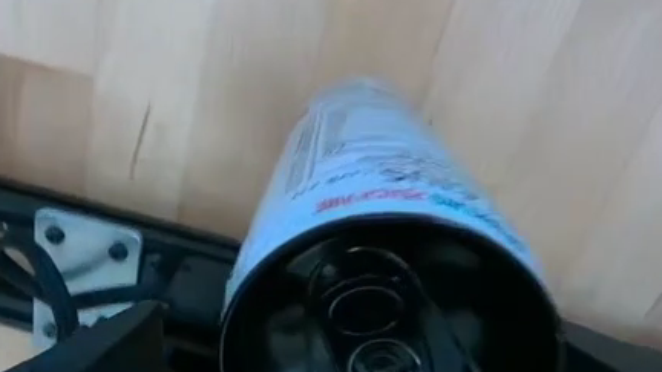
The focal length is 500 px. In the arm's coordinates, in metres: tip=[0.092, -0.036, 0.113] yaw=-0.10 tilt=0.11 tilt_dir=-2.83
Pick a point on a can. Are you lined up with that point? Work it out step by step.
Can: at (388, 336)
Spot straight below the gripper: (323, 321)
Offset right in the image ≈ 0.011 m
Offset up in the image ≈ 0.013 m (as if seen from straight overhead; perspective puts the point's pixel below the landing spot)
Image right, in the arm's axes = (cos(yaw), sin(yaw)) = (cos(-0.10), sin(-0.10)) = (0.995, -0.100)
Image up, in the arm's axes = (-sin(yaw), cos(yaw)) = (0.100, 0.995)
Move = offset right · image right + offset up · image up = 0.011 · (0.995, -0.100) + 0.013 · (0.100, 0.995) = (0.012, 0.012) m
New position = tip + move = (0.092, -0.036) + (0.012, 0.012) = (0.104, -0.024) m
Distance to move = √(0.012² + 0.012²) = 0.017 m
Lined up (within 0.02 m)? 0.017 < 0.02, so yes
